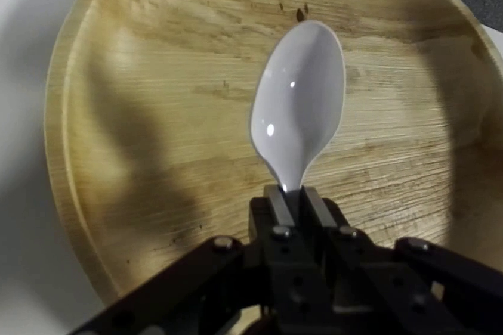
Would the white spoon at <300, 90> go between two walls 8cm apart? Yes.
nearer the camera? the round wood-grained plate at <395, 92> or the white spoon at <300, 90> white spoon
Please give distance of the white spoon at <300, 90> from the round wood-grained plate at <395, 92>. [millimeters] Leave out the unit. 105
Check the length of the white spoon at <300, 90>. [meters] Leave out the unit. 0.063
